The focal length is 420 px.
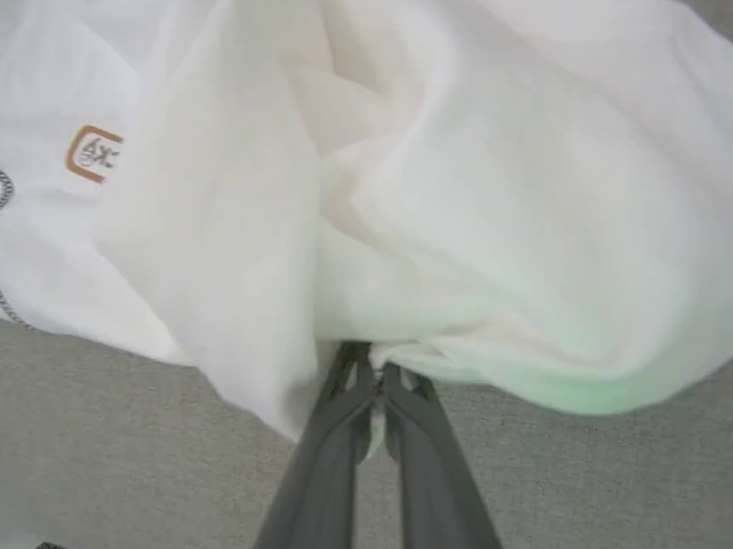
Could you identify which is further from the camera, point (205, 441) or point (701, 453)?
point (205, 441)

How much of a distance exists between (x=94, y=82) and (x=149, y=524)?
0.683 ft

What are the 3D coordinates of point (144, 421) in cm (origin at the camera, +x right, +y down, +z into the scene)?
(-10.2, 6.8, 19.4)

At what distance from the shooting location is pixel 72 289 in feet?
0.578

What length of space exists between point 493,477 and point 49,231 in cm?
20.9

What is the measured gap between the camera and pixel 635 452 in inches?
5.58

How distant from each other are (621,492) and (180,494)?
187 millimetres

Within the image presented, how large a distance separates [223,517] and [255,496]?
22 mm

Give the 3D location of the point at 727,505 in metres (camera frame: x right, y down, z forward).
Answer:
(0.124, 0.079, 0.134)

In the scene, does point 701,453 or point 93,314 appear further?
point 93,314

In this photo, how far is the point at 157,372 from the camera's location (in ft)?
0.621

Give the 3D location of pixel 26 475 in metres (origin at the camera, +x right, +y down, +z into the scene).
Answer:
(-0.183, 0.109, 0.223)

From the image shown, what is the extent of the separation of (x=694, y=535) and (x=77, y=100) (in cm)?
30.0

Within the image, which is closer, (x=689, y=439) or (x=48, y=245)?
(x=689, y=439)

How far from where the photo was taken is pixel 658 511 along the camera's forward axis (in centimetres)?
14.0

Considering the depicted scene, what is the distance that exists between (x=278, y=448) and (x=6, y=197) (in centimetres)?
17.1

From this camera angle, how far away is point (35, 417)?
0.213 metres

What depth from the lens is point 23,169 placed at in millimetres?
195

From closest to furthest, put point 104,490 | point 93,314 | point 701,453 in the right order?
point 701,453 → point 93,314 → point 104,490

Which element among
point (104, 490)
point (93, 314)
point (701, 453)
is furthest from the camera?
point (104, 490)

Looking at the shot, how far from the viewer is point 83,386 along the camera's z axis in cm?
20.1

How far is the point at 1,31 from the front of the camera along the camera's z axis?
20.1cm

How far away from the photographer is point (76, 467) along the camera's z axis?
211 millimetres
